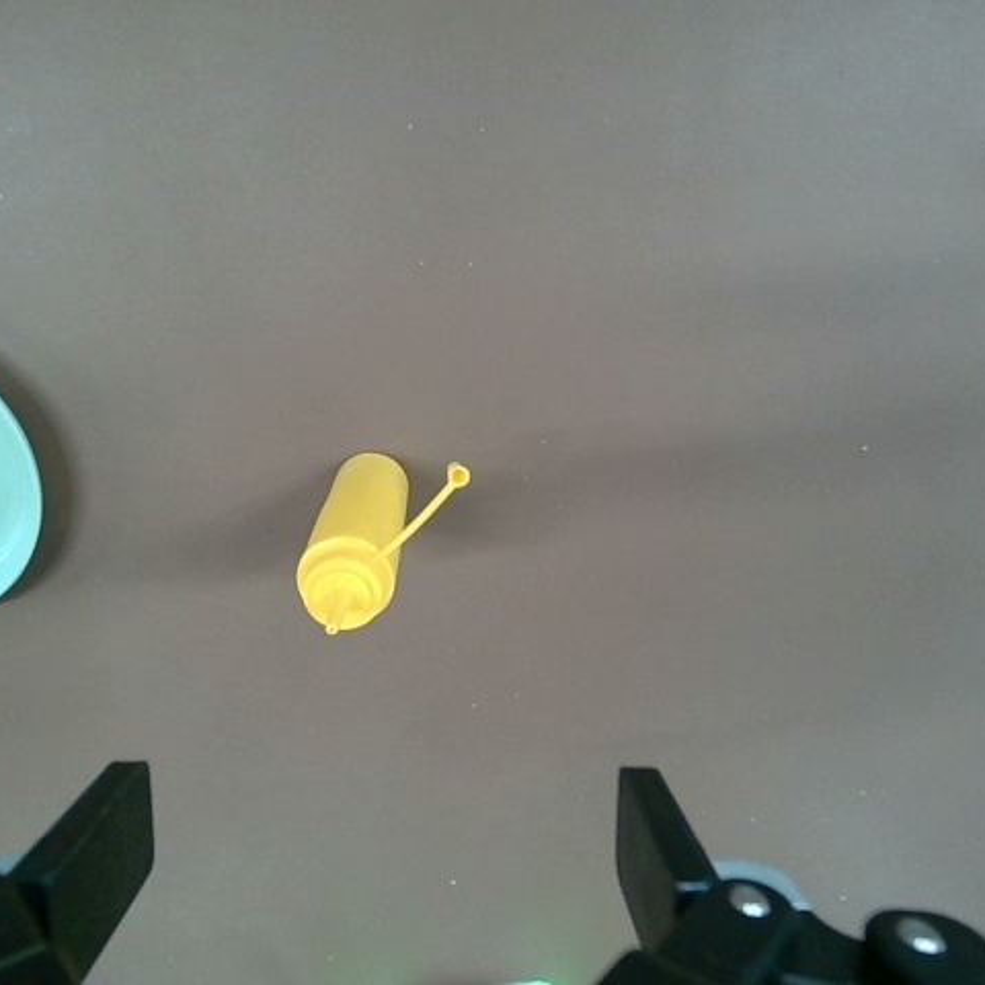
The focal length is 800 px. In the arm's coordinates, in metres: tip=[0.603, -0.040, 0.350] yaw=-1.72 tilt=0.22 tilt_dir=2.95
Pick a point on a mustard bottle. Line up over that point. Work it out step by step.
Mustard bottle: pixel (351, 542)
Going straight down, the gripper lands at: (425, 408)
Error right in the image ≈ -0.033 m
Error up in the image ≈ -0.034 m
Image right, in the arm's axes = (cos(yaw), sin(yaw)) = (cos(-1.72), sin(-1.72)) = (-0.149, -0.989)
Image up, in the arm's axes = (-sin(yaw), cos(yaw)) = (0.989, -0.149)
Move = error right × image right + error up × image up = -0.033 × (-0.149, -0.989) + (-0.034) × (0.989, -0.149) = (-0.029, 0.038) m
Target = tip + move = (0.603, -0.040) + (-0.029, 0.038) = (0.574, -0.002) m
Length of the move = √((-0.029)² + 0.038²) = 0.048 m
Lined up to begin with (within 0.02 m)? 0.048 ≥ 0.02, so no
